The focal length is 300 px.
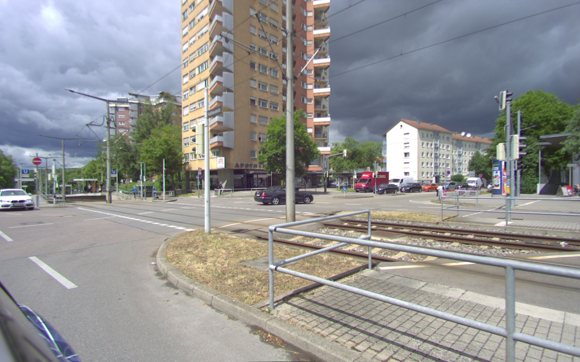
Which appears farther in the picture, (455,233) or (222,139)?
(222,139)

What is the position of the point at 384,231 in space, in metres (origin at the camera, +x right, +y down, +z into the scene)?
(2.99, 1.53, 9.11)

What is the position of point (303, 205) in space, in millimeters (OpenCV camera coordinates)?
(1301, 1855, 22363)

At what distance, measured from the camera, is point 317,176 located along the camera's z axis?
63.1m

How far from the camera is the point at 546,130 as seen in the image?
38888 mm

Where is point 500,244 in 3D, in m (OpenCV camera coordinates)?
(5.37, 1.57, 7.53)

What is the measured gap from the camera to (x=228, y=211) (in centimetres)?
1746

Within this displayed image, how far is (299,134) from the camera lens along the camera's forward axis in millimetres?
36726

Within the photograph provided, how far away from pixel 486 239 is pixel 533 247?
168 centimetres

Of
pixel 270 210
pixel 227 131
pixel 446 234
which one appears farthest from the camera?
pixel 227 131

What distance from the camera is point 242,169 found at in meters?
46.4

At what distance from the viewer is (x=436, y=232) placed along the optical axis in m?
9.90

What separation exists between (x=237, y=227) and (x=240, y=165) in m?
36.5

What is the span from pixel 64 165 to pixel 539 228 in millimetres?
58123

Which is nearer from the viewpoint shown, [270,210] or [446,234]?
[446,234]

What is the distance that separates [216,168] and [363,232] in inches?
1481

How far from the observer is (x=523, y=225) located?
9690 millimetres

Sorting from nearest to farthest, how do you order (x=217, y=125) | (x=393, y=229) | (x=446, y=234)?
(x=446, y=234) → (x=393, y=229) → (x=217, y=125)

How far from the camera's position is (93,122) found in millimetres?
25398

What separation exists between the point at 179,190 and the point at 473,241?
207 feet

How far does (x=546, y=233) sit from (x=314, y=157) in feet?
97.6

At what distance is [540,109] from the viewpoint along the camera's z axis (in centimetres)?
4085

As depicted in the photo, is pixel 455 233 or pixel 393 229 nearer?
pixel 455 233
